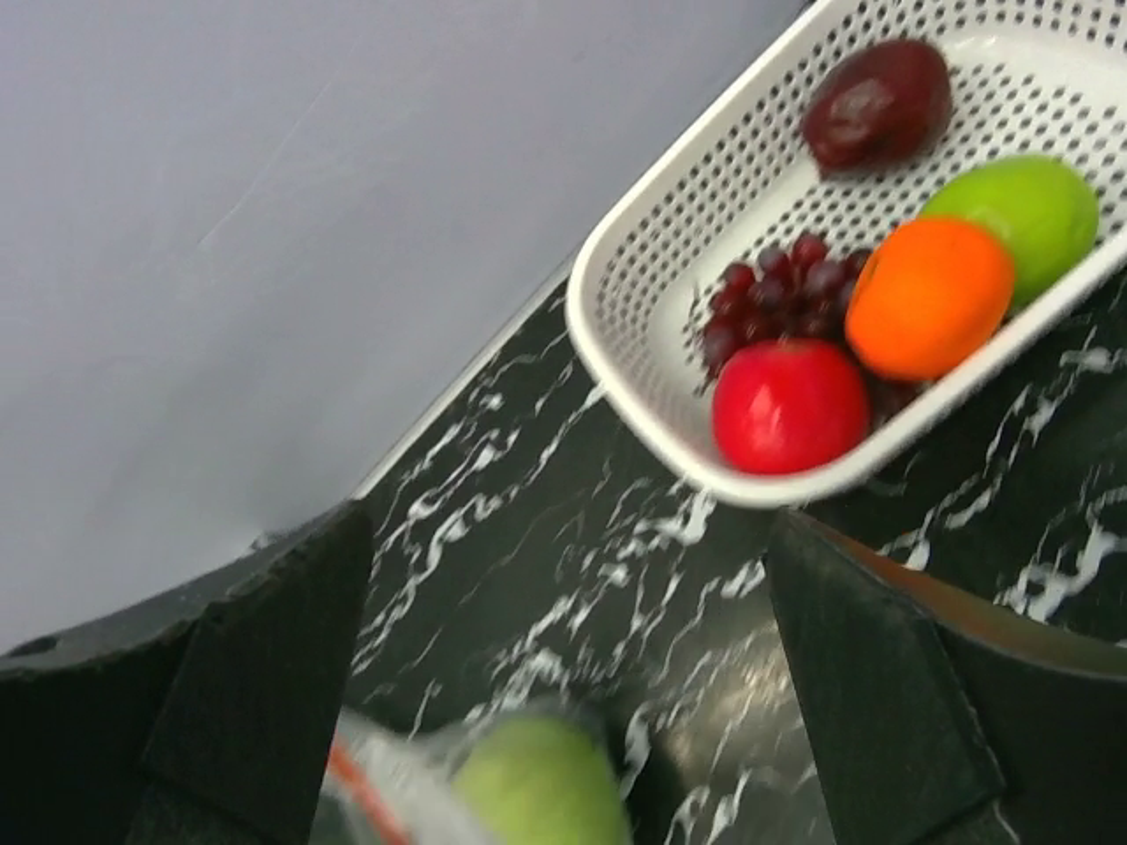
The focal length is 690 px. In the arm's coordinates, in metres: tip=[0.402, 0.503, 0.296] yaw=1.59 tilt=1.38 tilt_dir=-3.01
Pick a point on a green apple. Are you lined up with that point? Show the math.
Green apple: at (1039, 206)
Going straight down, the gripper lands at: (846, 674)
Offset right in the picture ≈ 0.141 m
Offset up in the picture ≈ 0.186 m
Picture right, in the arm's axes = (cos(yaw), sin(yaw)) = (cos(1.59), sin(1.59)) = (-0.019, 1.000)
Picture up, in the arm's axes = (-sin(yaw), cos(yaw)) = (-1.000, -0.019)
Move = offset right · picture right + offset up · picture up = 0.141 · (-0.019, 1.000) + 0.186 · (-1.000, -0.019) = (-0.189, 0.137) m
New position = tip + move = (0.402, 0.503) + (-0.189, 0.137) = (0.213, 0.640) m
Distance to move = √((-0.189)² + 0.137²) = 0.233 m
Lined up (within 0.02 m)? 0.233 ≥ 0.02, so no
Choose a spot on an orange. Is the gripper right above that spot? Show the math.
Orange: at (934, 294)
Going straight down, the gripper lands at: (846, 674)
Offset right in the picture ≈ 0.087 m
Offset up in the picture ≈ 0.139 m
Picture right, in the arm's axes = (cos(yaw), sin(yaw)) = (cos(1.59), sin(1.59)) = (-0.019, 1.000)
Picture up, in the arm's axes = (-sin(yaw), cos(yaw)) = (-1.000, -0.019)
Move = offset right · picture right + offset up · picture up = 0.087 · (-0.019, 1.000) + 0.139 · (-1.000, -0.019) = (-0.141, 0.084) m
New position = tip + move = (0.402, 0.503) + (-0.141, 0.084) = (0.261, 0.587) m
Distance to move = √((-0.141)² + 0.084²) = 0.164 m
Lined up (within 0.02 m)? 0.164 ≥ 0.02, so no
